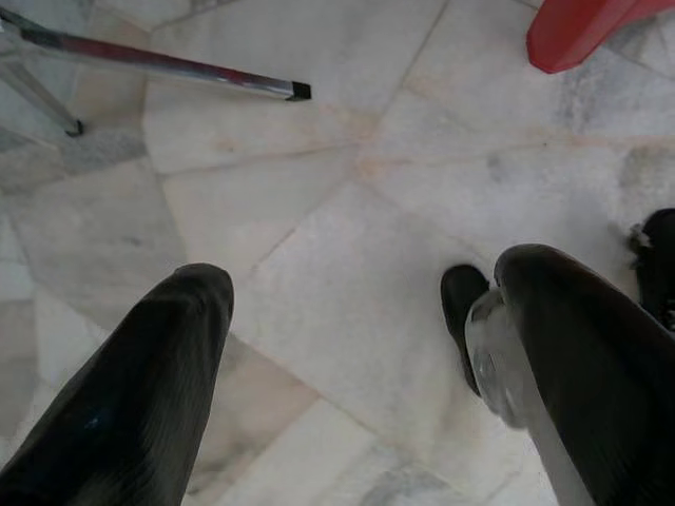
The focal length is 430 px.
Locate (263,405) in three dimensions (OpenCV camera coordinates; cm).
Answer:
(-12.8, 24.9, 70.0)

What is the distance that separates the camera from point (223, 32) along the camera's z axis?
66.1 cm

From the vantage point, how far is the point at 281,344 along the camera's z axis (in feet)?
2.251

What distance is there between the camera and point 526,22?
58.7 cm

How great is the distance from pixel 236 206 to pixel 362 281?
232mm

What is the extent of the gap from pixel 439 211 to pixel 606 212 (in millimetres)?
227

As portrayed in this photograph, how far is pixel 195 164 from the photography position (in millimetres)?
690

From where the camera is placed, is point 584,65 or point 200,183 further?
point 200,183

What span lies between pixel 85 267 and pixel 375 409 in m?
0.553

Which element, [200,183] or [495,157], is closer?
[495,157]

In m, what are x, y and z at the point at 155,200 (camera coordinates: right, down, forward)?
(-0.307, -0.086, 0.710)

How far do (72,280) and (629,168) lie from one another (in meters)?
0.903

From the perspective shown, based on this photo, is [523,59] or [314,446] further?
[314,446]

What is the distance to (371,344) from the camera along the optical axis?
657 millimetres

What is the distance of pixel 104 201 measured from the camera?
73.0 cm

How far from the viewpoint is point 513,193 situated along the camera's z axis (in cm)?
61.0

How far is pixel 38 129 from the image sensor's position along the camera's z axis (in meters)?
0.743

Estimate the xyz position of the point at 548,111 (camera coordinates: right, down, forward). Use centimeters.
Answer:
(28.7, -19.6, 59.4)

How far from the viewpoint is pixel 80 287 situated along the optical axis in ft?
2.489

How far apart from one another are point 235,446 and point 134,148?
1.719ft

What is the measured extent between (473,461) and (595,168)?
0.457 metres
